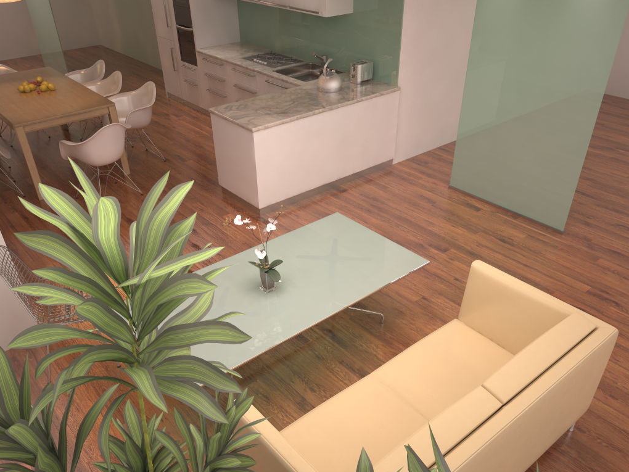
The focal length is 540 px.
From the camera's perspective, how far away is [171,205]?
1496mm

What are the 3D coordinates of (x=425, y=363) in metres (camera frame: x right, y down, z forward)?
(0.63, 0.72, 3.03)

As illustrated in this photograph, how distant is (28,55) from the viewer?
37.4 feet

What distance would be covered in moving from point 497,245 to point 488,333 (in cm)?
186

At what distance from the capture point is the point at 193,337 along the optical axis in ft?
4.64

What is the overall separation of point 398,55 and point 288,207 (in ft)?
6.46

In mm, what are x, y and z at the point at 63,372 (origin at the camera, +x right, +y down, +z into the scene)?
(-619, 337, 1312)

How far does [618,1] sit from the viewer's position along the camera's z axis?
4185mm

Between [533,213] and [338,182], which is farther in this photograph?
[338,182]

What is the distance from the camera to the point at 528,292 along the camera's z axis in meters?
2.99

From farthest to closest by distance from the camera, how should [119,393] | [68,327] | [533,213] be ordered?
1. [533,213]
2. [119,393]
3. [68,327]

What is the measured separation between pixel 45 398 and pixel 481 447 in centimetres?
160

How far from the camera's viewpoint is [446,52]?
20.9 ft

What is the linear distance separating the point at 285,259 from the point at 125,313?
231 cm

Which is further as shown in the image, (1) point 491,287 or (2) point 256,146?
(2) point 256,146

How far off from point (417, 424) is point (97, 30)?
39.3 ft

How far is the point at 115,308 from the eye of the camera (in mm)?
1421

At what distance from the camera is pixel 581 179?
611cm

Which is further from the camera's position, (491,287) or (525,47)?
(525,47)

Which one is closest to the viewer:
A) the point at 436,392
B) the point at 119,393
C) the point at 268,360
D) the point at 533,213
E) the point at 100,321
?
the point at 100,321

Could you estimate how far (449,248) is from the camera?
16.0ft

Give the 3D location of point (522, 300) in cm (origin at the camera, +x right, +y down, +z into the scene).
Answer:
(116, 36, 302)

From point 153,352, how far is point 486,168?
4645 mm
